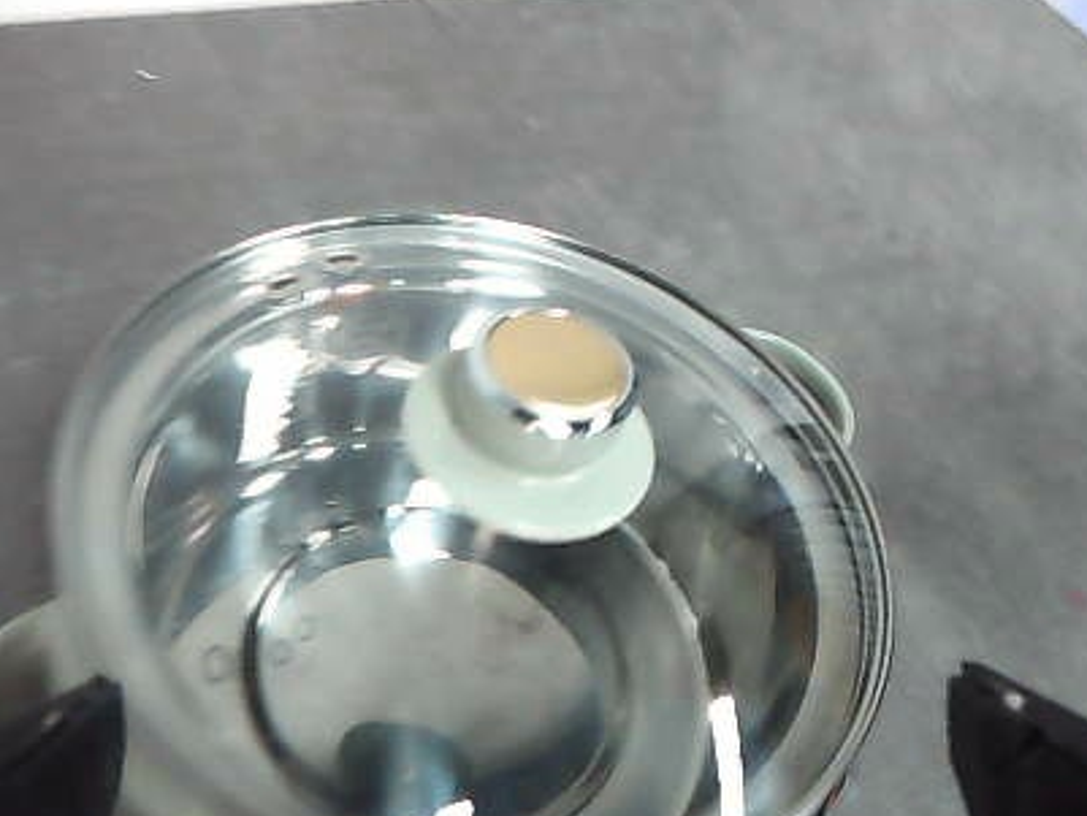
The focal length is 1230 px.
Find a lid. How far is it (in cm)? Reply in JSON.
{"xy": [473, 567], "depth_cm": 49.2}
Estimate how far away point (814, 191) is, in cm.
75.1
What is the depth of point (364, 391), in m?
0.43
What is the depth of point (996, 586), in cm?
56.8
